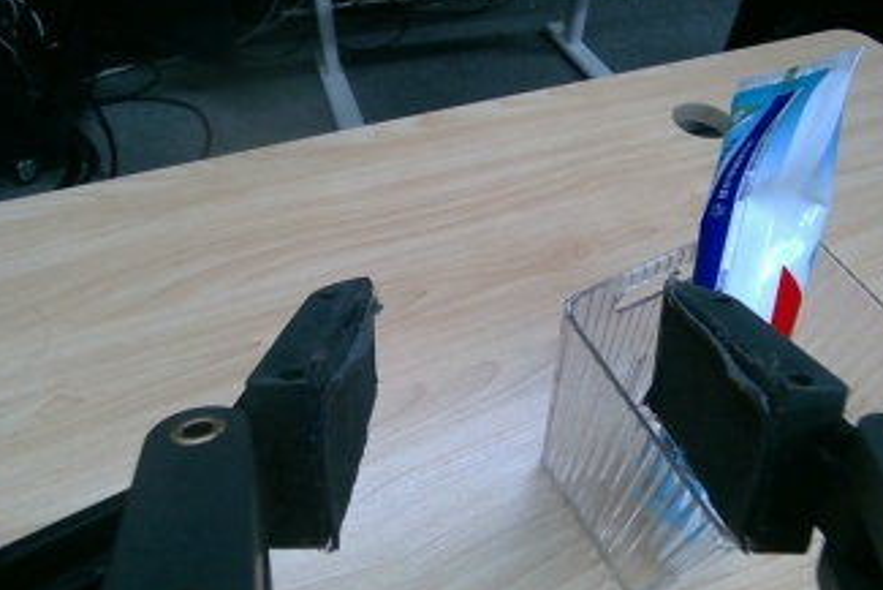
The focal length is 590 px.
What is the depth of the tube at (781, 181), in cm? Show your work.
True size ≈ 3.9 cm
Opposite edges: (718, 165), (831, 194)
Size in the image = √((831 − 718)² + (194 − 165)²) = 117 px
Distance = focal length × true size / size in the image = 590 × 3.9 / 117 = 19.7 cm
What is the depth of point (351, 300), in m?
0.091
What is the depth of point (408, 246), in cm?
37.7
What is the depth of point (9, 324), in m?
0.327
